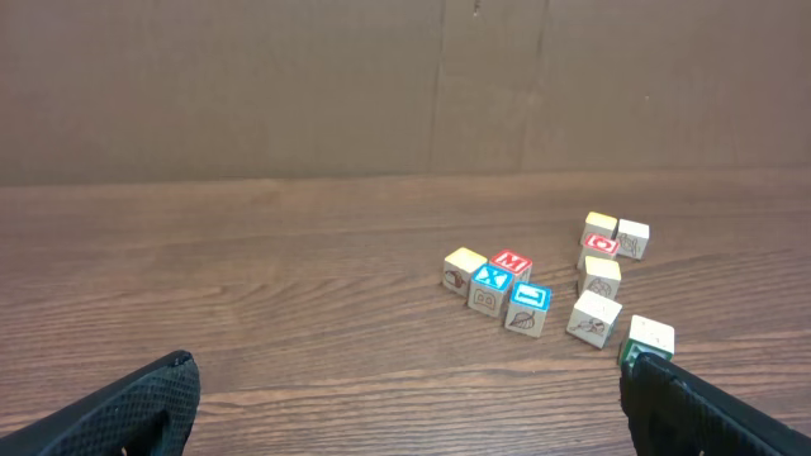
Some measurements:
Tell me how much farther the gripper must advance to line up with the blue-faced cube at (530, 298). (Unit: meters) Tell me briefly.
0.207 metres from the fingertips.
Distance, please: fingertips to the pale block at (596, 312). (Unit: meters) Tell me briefly.
Around 0.279 metres to the pale block at (596, 312).
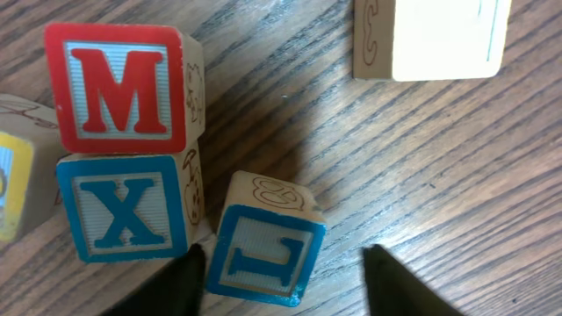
Tell me how much farther the gripper must advance to line up with the pale block at (432, 39). (Unit: meters) Tell me briefly.
0.006 metres from the fingertips.
Distance, please: fingertips to the yellow-framed block at (14, 188). (Unit: meters) Tell me briefly.
Around 0.074 metres to the yellow-framed block at (14, 188).
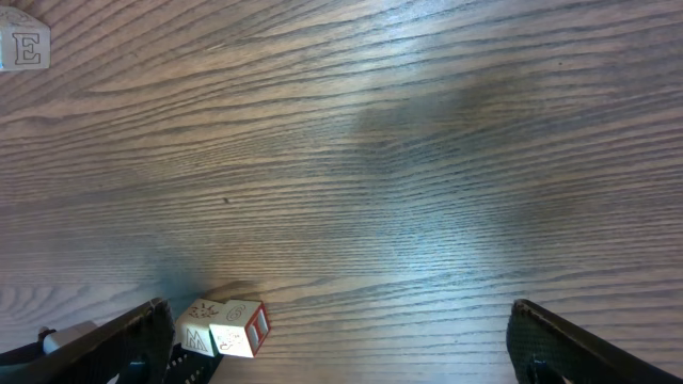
Tell me how much farther the gripper must advance to line up with the pale block at (240, 325). (Unit: meters) Tell me briefly.
0.115 metres from the fingertips.
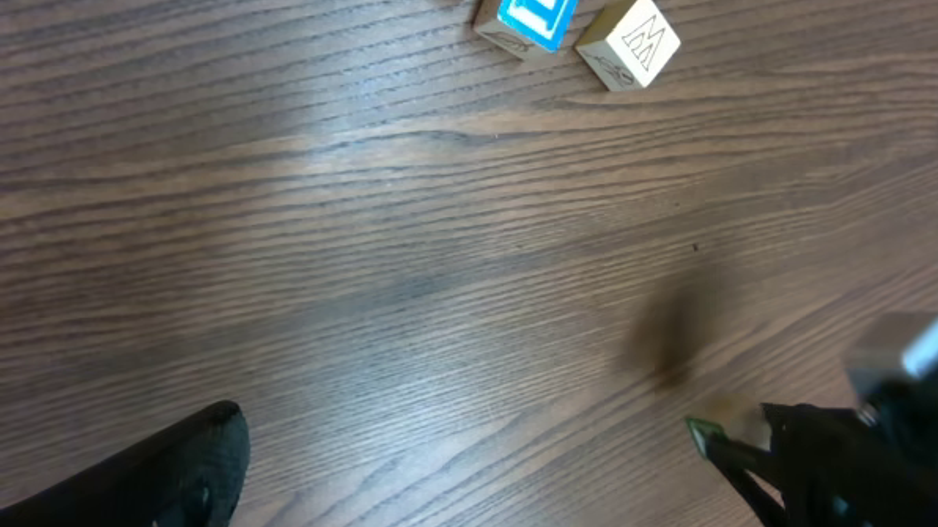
Tell me how much farther the gripper must advance to line up with the pale block at (627, 44). (Unit: meters) Tell me briefly.
0.171 metres from the fingertips.
